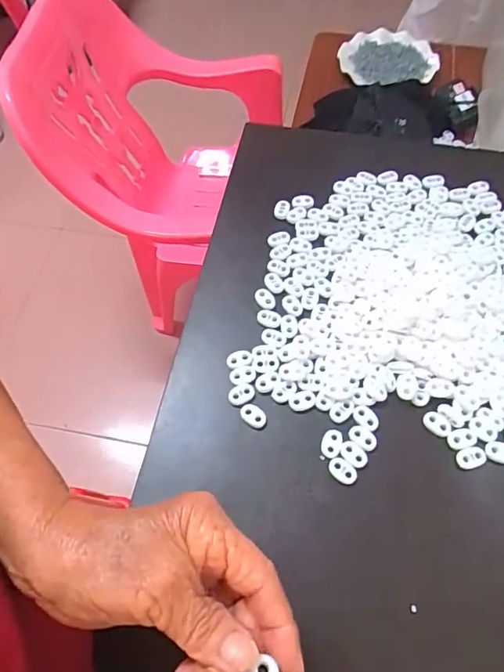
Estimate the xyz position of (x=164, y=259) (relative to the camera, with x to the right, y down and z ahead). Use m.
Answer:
(-0.195, -0.170, 1.063)

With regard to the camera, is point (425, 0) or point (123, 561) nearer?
point (123, 561)

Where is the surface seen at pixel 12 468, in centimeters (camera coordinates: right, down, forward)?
(-11.8, 6.6, 23.6)

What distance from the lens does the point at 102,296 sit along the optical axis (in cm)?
169.4

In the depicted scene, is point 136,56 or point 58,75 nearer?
point 58,75

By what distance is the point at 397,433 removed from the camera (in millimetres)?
385

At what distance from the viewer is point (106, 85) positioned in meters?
1.001

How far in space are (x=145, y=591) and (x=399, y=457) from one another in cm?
23.7

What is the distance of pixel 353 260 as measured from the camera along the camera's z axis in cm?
45.6

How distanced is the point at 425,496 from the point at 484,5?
1.164 m

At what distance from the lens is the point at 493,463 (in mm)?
371

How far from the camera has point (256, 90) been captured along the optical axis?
3.667ft

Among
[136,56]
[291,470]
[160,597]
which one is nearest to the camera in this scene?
[160,597]

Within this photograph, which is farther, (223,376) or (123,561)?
(223,376)

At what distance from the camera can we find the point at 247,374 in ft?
1.346

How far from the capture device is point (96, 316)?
68.62 inches

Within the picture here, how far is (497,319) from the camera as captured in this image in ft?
1.386

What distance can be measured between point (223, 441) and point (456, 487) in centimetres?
18.4

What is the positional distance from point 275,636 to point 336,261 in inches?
13.00

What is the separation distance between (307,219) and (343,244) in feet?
0.160

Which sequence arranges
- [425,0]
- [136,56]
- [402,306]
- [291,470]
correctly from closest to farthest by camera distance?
1. [291,470]
2. [402,306]
3. [136,56]
4. [425,0]

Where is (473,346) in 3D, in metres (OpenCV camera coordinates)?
(0.187, 0.009, 0.401)

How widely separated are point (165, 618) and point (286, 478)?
7.02 inches
